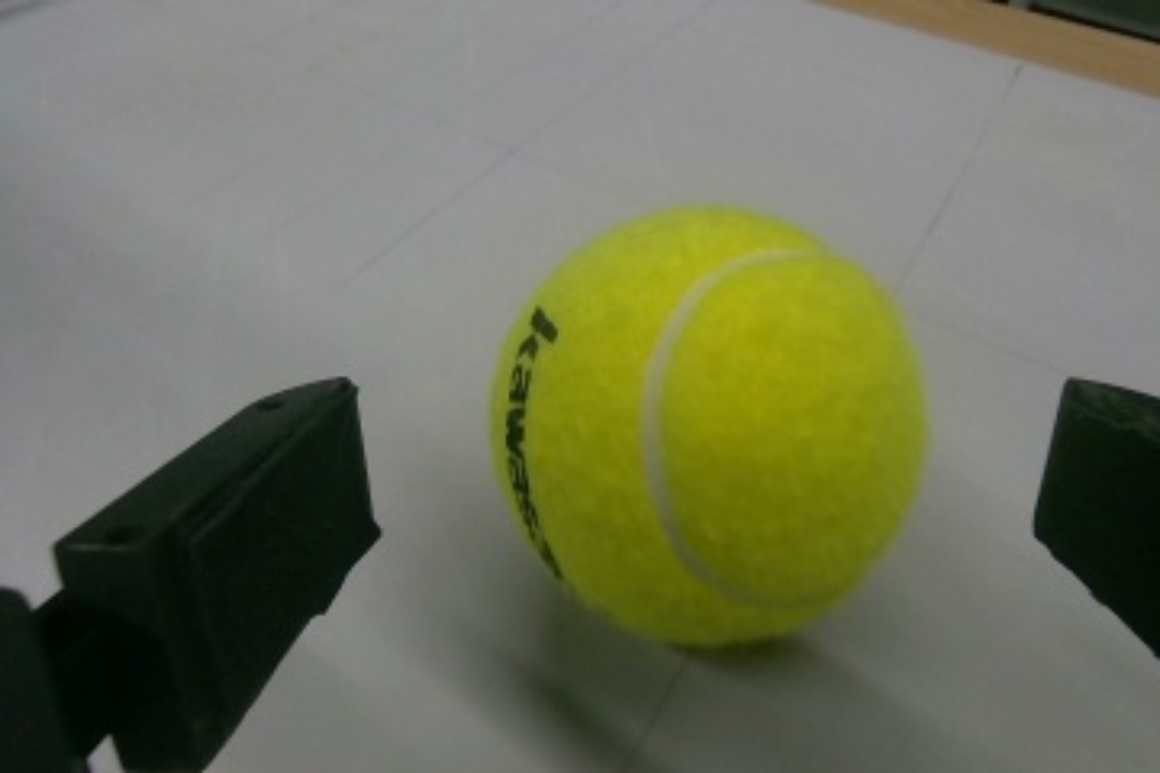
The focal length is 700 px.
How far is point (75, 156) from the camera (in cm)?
20.5
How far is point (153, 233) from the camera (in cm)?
18.5
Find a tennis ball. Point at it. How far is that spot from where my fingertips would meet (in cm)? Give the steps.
Where the fingertips would meet: pixel (698, 440), depth ≈ 11.2 cm
Tennis ball: pixel (707, 400), depth ≈ 8.1 cm
Ahead = object depth − fingertip depth = 8.1 − 11.2 = -3.1 cm
Right of the fingertips ≈ -0.1 cm
Down from the fingertips ≈ -0.7 cm
Total distance = √(ahead² + right² + down²) = √((-3.1)² + (-0.1)² + (-0.7)²) = 3.2 cm
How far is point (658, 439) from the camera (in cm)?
8.1
